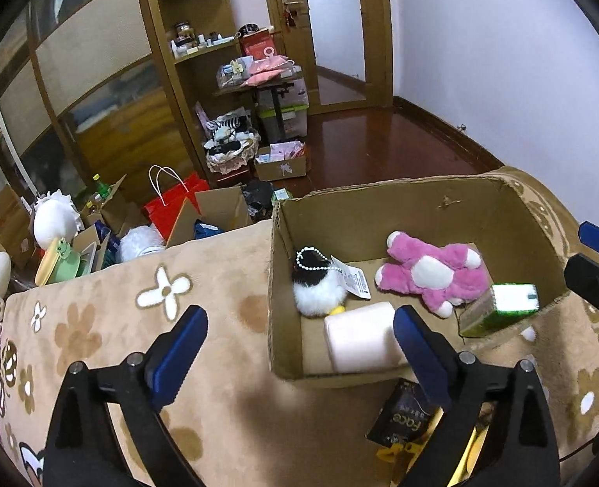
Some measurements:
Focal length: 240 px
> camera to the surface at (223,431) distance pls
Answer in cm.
about 17.2 cm
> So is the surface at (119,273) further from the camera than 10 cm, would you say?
yes
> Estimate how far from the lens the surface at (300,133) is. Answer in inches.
about 54.3 in
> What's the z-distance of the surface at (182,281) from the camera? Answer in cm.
about 29.5 cm
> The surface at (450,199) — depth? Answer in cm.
about 20.5 cm
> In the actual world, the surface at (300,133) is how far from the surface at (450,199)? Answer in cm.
about 134.2 cm
